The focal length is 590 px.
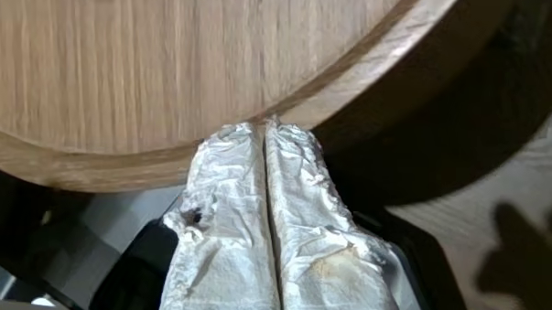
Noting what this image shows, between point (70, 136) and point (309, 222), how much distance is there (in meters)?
0.216

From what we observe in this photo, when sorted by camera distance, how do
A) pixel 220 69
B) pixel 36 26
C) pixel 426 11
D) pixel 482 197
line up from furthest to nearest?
pixel 482 197 → pixel 36 26 → pixel 220 69 → pixel 426 11

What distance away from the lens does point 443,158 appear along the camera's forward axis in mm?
816

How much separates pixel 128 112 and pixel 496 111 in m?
0.622

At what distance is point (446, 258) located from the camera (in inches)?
32.51

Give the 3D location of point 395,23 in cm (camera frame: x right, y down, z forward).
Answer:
(4.3, -4.8, 22.3)

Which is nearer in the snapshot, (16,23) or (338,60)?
(338,60)

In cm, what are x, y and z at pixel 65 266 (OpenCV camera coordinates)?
(-26.6, 14.1, 71.3)

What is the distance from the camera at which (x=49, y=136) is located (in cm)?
28.6

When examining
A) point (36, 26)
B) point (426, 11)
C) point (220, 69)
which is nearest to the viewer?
point (426, 11)

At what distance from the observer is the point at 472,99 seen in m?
0.795

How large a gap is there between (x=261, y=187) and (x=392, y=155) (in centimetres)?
75.7

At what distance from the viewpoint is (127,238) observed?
671 millimetres

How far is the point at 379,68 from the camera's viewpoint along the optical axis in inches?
8.75

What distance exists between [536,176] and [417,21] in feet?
2.057

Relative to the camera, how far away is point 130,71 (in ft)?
0.883

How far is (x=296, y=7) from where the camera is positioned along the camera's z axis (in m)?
0.240

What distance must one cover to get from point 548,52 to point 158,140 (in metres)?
0.636

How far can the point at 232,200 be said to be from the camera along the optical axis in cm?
9.5

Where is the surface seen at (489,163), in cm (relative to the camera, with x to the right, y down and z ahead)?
(27.3, 1.2, 79.5)

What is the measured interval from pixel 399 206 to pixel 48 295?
1.729 feet

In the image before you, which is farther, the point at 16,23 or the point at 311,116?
the point at 16,23

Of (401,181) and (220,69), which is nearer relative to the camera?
(220,69)
